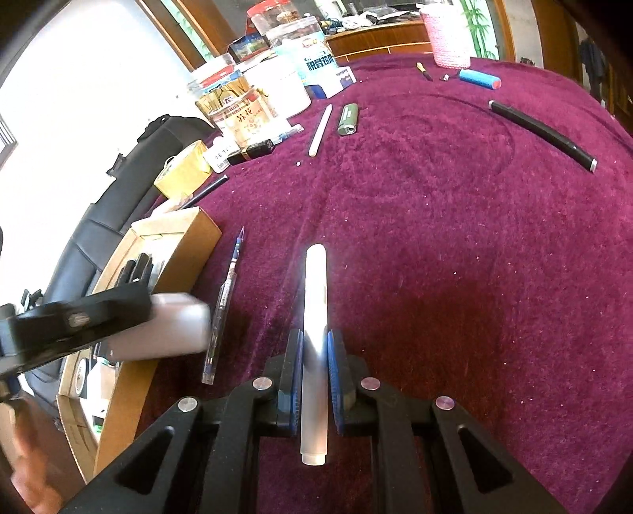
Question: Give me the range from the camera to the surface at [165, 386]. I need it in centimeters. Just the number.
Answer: 15.6

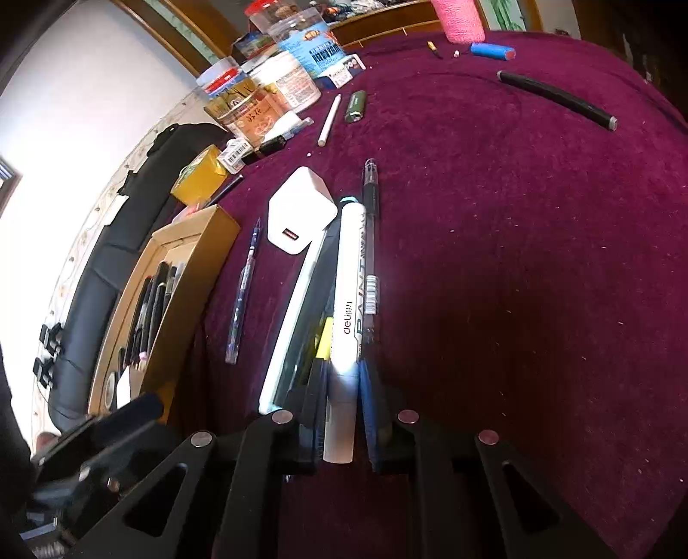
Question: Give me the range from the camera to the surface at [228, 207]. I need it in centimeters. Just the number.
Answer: 29.8

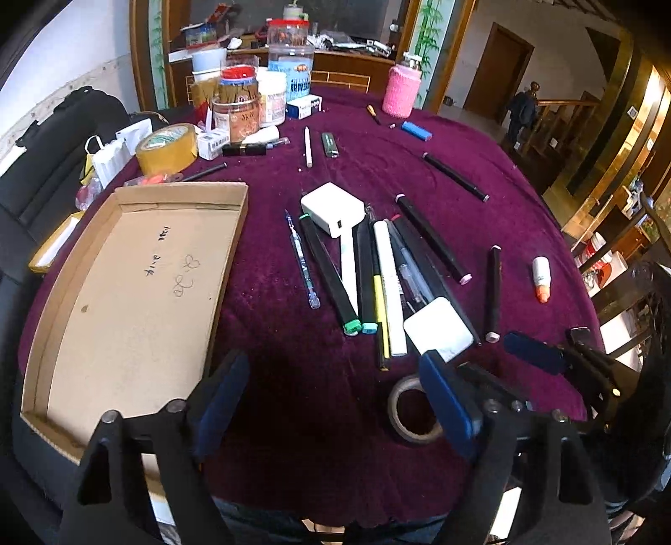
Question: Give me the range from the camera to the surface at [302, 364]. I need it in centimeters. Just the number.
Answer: 20.0

